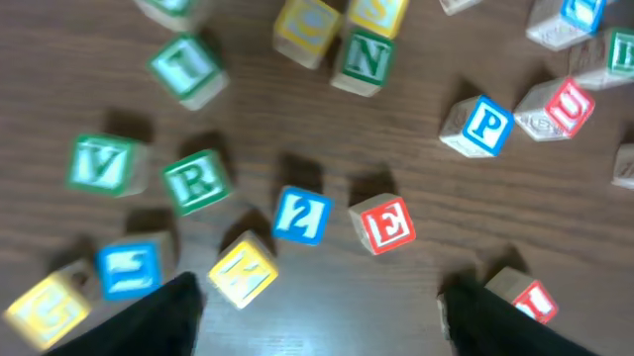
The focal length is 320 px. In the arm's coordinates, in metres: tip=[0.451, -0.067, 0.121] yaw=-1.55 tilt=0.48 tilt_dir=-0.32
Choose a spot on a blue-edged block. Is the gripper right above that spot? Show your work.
Blue-edged block: at (304, 207)
Going straight down, the gripper lands at: (289, 233)
Offset right in the picture ≈ 0.009 m
Offset up in the picture ≈ 0.016 m
Picture right, in the arm's axes = (cos(yaw), sin(yaw)) = (cos(-1.55), sin(-1.55)) = (0.021, -1.000)
Picture up, in the arm's axes = (-sin(yaw), cos(yaw)) = (1.000, 0.021)
Move = offset right × picture right + offset up × picture up = 0.009 × (0.021, -1.000) + 0.016 × (1.000, 0.021) = (0.016, -0.009) m
New position = tip + move = (0.451, -0.067) + (0.016, -0.009) = (0.467, -0.076) m
Length of the move = √(0.016² + (-0.009)²) = 0.018 m
Lined up (within 0.02 m)? 0.018 < 0.02, so yes
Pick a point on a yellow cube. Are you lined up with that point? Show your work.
Yellow cube: at (50, 311)
Going straight down, the gripper lands at: (289, 233)
Offset right in the picture ≈ -0.130 m
Offset up in the picture ≈ -0.040 m
Picture right, in the arm's axes = (cos(yaw), sin(yaw)) = (cos(-1.55), sin(-1.55)) = (0.021, -1.000)
Picture up, in the arm's axes = (-sin(yaw), cos(yaw)) = (1.000, 0.021)
Move = offset right × picture right + offset up × picture up = -0.130 × (0.021, -1.000) + (-0.040) × (1.000, 0.021) = (-0.043, 0.129) m
New position = tip + move = (0.451, -0.067) + (-0.043, 0.129) = (0.408, 0.062) m
Length of the move = √((-0.043)² + 0.129²) = 0.136 m
Lined up (within 0.02 m)? 0.136 ≥ 0.02, so no
